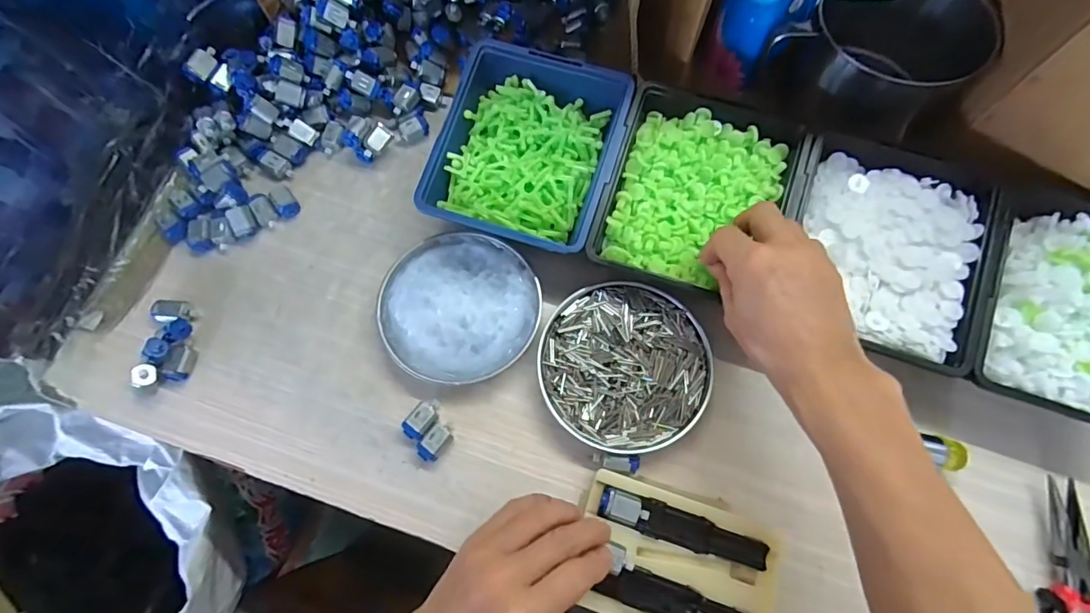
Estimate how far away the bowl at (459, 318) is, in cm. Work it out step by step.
Edge pixels: (376, 307), (542, 307)
Physical size ≈ 13.9 cm
Apparent size = 542 − 376 = 166 px
Focal length ≈ 490 px
Distance from the camera = focal length × physical size ÷ apparent size = 490 × 13.9 ÷ 166 = 41.0 cm
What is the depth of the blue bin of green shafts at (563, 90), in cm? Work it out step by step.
Edge pixels: (551, 55), (495, 236)
Physical size ≈ 16.4 cm
Apparent size = √((551 − 495)² + (236 − 55)²) = 189 px
Distance from the camera = focal length × physical size ÷ apparent size = 490 × 16.4 ÷ 189 = 42.5 cm
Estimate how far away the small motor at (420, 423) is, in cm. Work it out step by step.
Edge pixels: (436, 403), (406, 435)
Physical size ≈ 3.5 cm
Apparent size = √((436 − 406)² + (435 − 403)²) = 44 px
Distance from the camera = focal length × physical size ÷ apparent size = 490 × 3.5 ÷ 44 = 39.0 cm
